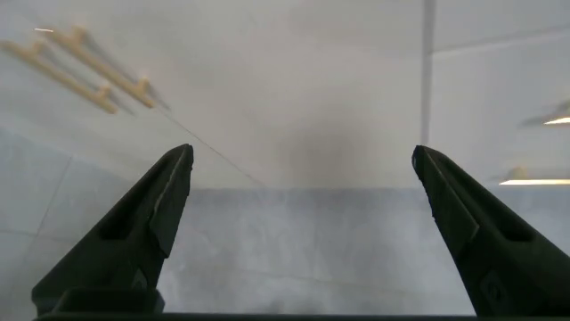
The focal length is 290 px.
[request] What's farther from the viewpoint: pixel [268, 159] or pixel [253, 302]?
1) pixel [253, 302]
2) pixel [268, 159]
[reply] 1
[request] What is the Euclidean distance between pixel [549, 177] and pixel [557, 159]?
1) 0.089 meters
2) 0.175 meters
[reply] 1
[request] For this photo, is pixel [557, 159] or pixel [567, 67] closer to the camera?
1) pixel [567, 67]
2) pixel [557, 159]
[reply] 1
[request] Order pixel [549, 177] and pixel [337, 247] by distance to the camera: which is closest?
1) pixel [337, 247]
2) pixel [549, 177]
[reply] 2
[request] How far is it from pixel [268, 159] over to pixel [567, 67]?
1) 0.707 meters
2) 1.047 meters
3) 0.477 meters
[reply] 3
